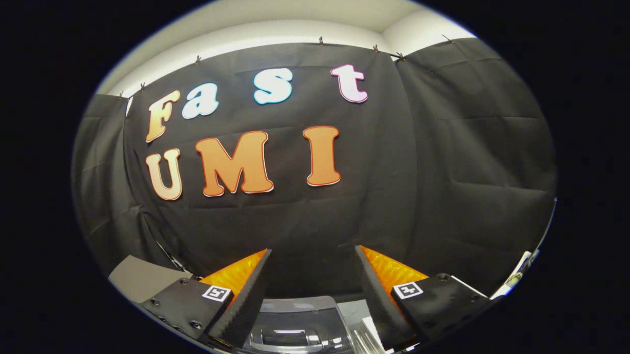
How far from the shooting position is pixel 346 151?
2.701 feet

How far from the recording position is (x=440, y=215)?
2.462 feet

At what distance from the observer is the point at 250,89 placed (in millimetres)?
716

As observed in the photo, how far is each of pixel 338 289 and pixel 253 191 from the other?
3.091 feet

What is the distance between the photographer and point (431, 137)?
30.23 inches

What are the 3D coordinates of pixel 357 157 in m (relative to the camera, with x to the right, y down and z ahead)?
(0.218, -0.118, 0.834)

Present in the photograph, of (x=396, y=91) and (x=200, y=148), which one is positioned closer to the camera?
(x=200, y=148)

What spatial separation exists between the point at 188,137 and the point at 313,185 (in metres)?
0.741

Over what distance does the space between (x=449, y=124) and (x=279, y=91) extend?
0.949 meters

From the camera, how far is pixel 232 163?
2.431 feet

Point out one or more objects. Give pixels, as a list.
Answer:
- washing machine [297, 329]

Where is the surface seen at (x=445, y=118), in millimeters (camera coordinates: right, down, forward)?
(740, -394, 683)

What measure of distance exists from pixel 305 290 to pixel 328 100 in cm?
131.6

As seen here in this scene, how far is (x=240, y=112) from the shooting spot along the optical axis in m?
0.722

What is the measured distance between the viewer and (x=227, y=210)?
757 millimetres

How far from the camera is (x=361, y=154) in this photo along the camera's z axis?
0.837 metres
